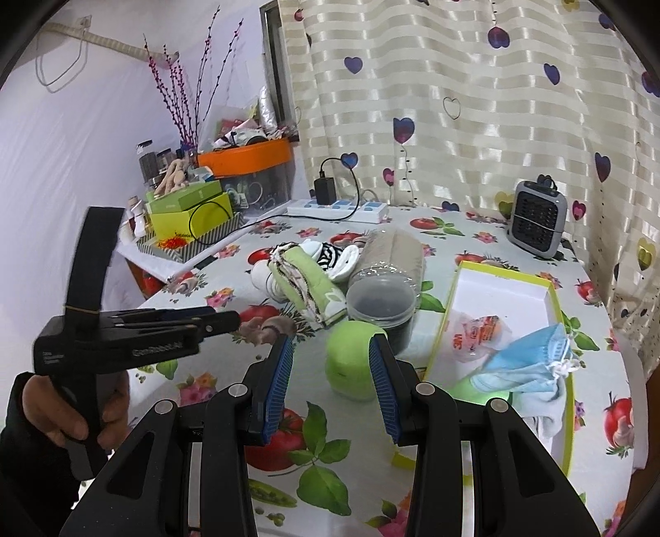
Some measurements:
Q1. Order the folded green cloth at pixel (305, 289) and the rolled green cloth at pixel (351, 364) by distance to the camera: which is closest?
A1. the rolled green cloth

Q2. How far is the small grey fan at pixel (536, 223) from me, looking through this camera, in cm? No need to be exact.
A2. 35 cm

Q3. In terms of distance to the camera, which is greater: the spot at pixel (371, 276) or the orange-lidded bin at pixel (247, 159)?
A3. the orange-lidded bin at pixel (247, 159)

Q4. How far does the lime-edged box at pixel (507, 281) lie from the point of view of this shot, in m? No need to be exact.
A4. 0.30 m

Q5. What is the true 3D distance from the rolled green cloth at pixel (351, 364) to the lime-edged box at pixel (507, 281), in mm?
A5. 269 mm

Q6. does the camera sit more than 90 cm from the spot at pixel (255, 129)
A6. no

